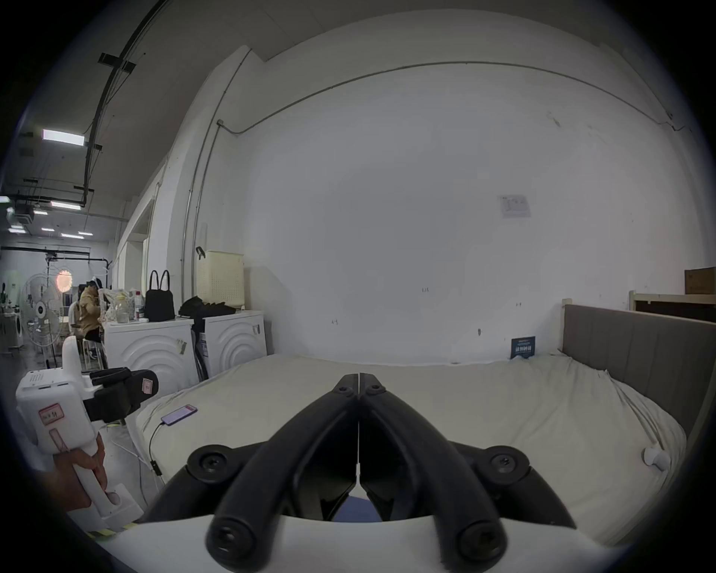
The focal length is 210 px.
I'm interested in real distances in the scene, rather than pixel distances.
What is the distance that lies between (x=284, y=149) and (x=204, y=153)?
1.06 metres

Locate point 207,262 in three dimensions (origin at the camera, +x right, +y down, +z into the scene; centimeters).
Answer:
(-117.1, -18.6, 137.6)

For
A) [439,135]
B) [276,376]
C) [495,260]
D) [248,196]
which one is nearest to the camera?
[276,376]

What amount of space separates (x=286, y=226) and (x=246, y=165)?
117.5cm

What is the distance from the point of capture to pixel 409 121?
1337 mm

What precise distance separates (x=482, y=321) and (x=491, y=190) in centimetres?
87.0

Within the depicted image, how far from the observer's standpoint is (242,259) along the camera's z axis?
5.559 feet

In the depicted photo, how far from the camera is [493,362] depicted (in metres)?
1.05

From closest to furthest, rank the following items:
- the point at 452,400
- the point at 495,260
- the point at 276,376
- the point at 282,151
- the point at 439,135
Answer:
the point at 452,400, the point at 276,376, the point at 495,260, the point at 439,135, the point at 282,151

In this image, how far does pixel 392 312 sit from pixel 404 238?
1.622 ft

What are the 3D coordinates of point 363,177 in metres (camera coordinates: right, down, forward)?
(0.039, -0.828, 1.470)

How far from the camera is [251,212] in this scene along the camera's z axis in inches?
74.46

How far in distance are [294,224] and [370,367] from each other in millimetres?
1269

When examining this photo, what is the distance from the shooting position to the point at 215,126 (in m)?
1.77

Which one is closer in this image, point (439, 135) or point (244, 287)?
point (439, 135)

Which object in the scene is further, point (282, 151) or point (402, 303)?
point (282, 151)

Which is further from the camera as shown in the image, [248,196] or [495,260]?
[248,196]

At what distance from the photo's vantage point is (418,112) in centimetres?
130.8

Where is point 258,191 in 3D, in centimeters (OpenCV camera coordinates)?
(-102.4, -97.8, 187.4)

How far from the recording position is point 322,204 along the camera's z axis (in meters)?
1.59

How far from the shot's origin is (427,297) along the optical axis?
1.30m

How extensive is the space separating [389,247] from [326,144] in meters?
1.14

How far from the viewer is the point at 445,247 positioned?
1.26 metres
